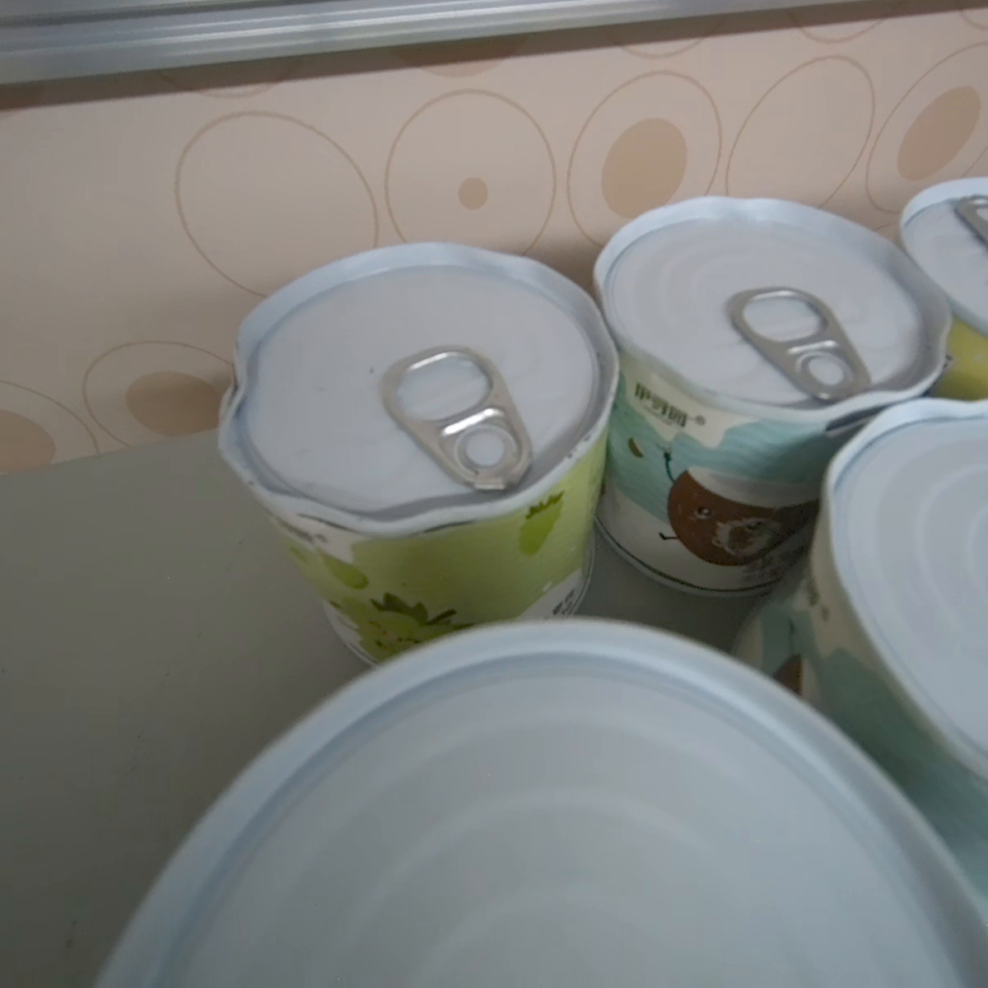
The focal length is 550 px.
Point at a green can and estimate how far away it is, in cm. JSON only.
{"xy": [426, 445], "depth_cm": 9.4}
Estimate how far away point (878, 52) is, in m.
0.340
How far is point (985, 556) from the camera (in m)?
0.082
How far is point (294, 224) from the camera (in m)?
0.324
